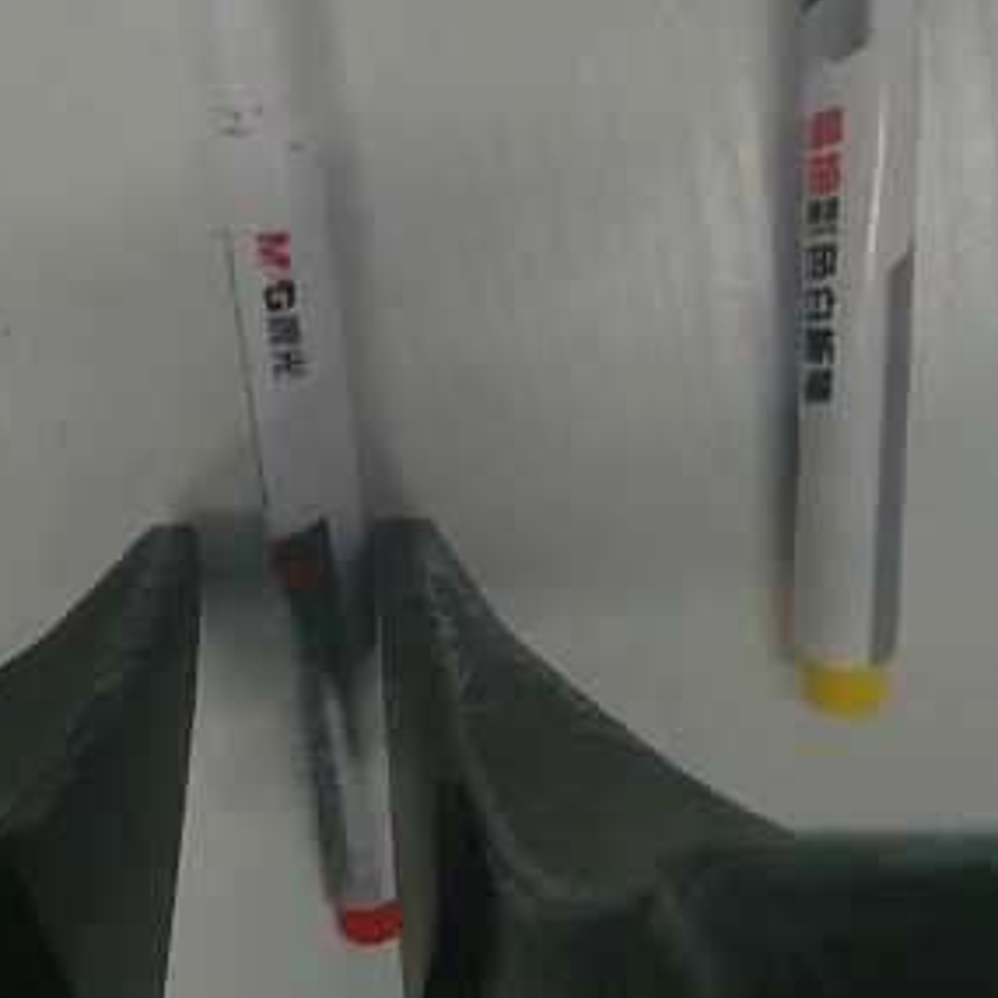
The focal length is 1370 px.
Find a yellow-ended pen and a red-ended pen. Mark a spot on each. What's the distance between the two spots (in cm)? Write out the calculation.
Yellow-ended pen: pixel (849, 169), depth ~ 12.4 cm
Red-ended pen: pixel (288, 344), depth ~ 13.8 cm
Offset across the image ~ 5.4 cm
Depth offset = 13.8 - 12.4 = 1.4 cm
Straight-line distance = sqrt(offset across the image**2 + depth offset**2) = sqrt(5.4**2 + 1.4**2) = 5.6 cm
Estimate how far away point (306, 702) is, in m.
0.153
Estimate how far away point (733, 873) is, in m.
0.035
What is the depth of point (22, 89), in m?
0.131
